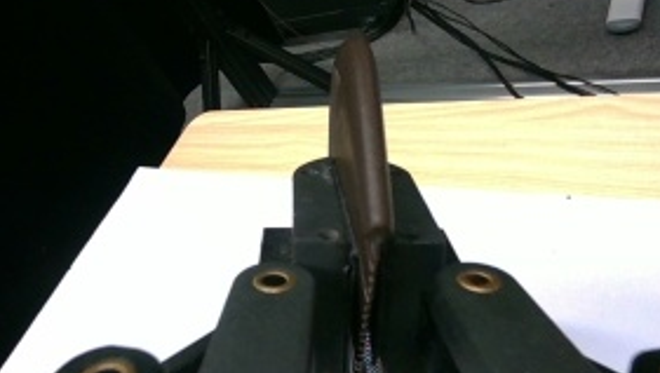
**Quick one: depth of the surface at x=88, y=45?**
49.1 inches

**Let me know whether the surface at x=318, y=38 is farther from the camera than 42 inches.**
yes

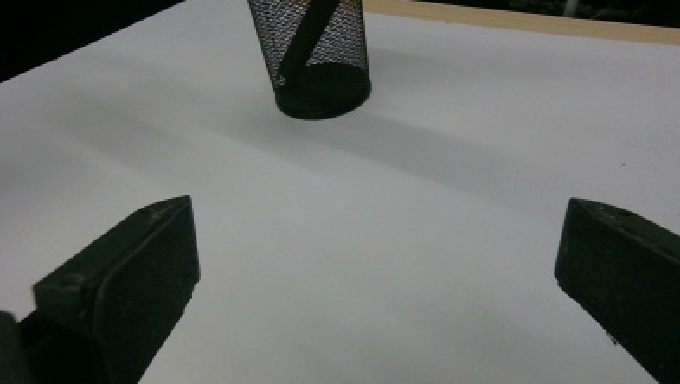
**Quick one: depth of the surface at x=134, y=196?**
10.3 inches

**Let me know whether the surface at x=237, y=243 is farther from the camera than 4 inches.**
yes

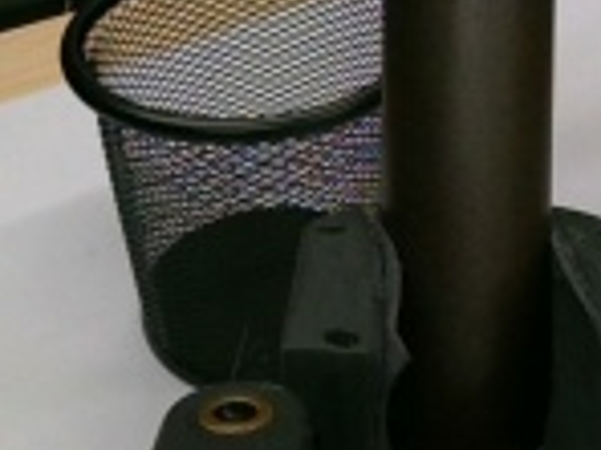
**Quick one: depth of the cup at x=237, y=139?**
7.8 inches

**Let me know whether the surface at x=444, y=79 is farther from the camera than 1.9 inches.**
yes

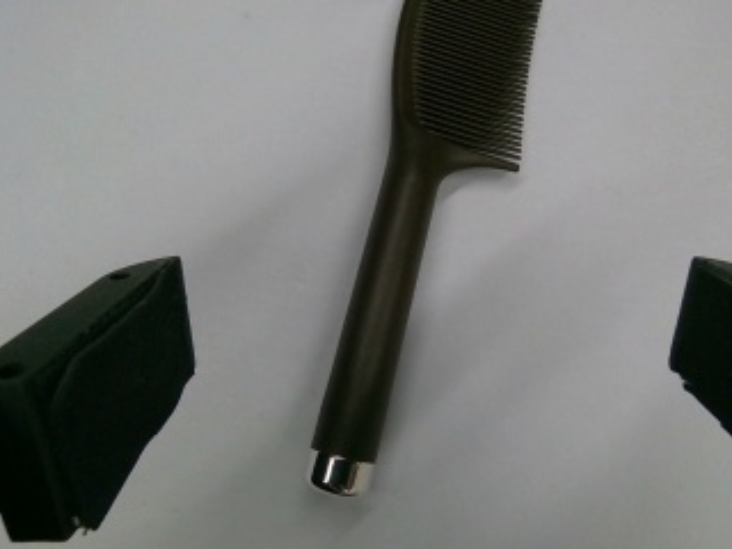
**Quick one: depth of the surface at x=76, y=417?**
2.5 inches

**Let me know whether the comb at x=392, y=284 is farther from the camera than 10 inches.**
no

